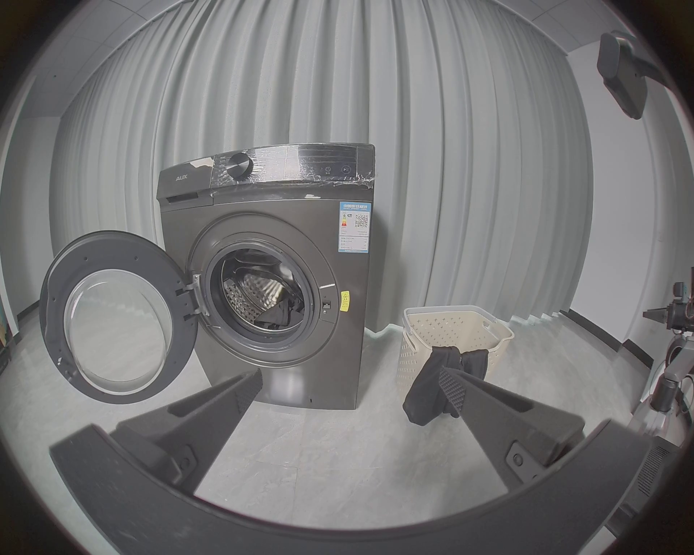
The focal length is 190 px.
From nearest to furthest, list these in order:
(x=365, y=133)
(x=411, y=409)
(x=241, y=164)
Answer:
(x=241, y=164) → (x=411, y=409) → (x=365, y=133)

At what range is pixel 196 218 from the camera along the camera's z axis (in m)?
0.384

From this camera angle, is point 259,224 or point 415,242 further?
point 415,242

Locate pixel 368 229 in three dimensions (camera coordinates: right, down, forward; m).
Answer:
(0.046, -0.103, 0.400)

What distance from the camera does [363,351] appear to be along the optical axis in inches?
37.94

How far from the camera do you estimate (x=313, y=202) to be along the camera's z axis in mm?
377

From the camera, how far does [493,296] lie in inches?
41.79

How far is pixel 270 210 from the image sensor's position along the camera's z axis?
382mm

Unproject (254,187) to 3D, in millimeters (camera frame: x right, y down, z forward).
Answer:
(-203, -197, 362)

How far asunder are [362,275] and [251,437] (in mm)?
665

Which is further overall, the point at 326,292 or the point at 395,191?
the point at 395,191

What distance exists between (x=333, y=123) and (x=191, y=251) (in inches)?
33.80

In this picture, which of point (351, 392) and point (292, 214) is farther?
point (351, 392)

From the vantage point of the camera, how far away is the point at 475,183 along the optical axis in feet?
2.873

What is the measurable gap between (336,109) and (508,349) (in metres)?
1.673

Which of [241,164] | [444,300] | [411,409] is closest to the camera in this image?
[241,164]

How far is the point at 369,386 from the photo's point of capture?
29.20 inches

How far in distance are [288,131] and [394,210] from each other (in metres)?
0.684

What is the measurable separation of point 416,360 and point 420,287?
55.3cm

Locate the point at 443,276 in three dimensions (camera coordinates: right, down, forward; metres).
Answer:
(0.566, -0.004, 1.028)

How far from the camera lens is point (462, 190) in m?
0.847

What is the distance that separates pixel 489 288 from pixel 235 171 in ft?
4.698

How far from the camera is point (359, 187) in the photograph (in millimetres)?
367
